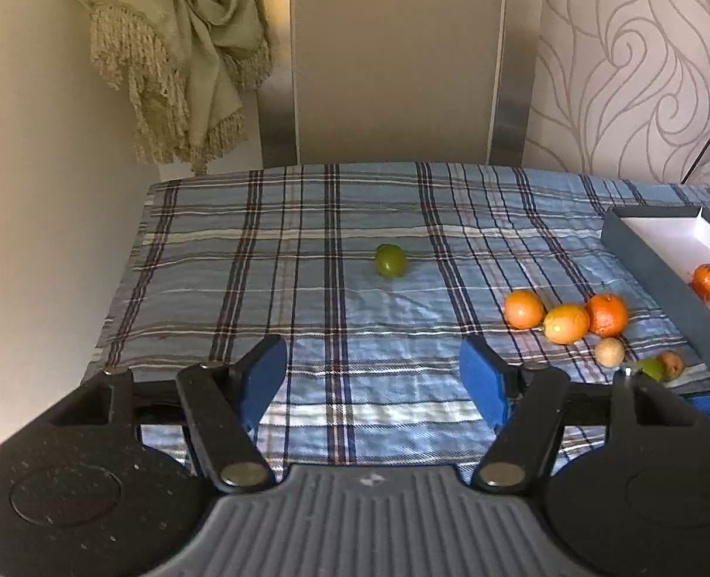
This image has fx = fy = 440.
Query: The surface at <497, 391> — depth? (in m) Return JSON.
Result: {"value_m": 0.109}
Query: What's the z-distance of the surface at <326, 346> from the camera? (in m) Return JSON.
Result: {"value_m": 0.323}
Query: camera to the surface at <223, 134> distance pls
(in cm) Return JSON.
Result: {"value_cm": 50.7}
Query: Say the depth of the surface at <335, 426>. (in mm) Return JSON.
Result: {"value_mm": 268}
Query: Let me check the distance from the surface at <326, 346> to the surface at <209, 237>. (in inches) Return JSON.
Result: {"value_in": 7.7}
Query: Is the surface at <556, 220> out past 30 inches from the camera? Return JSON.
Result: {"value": false}
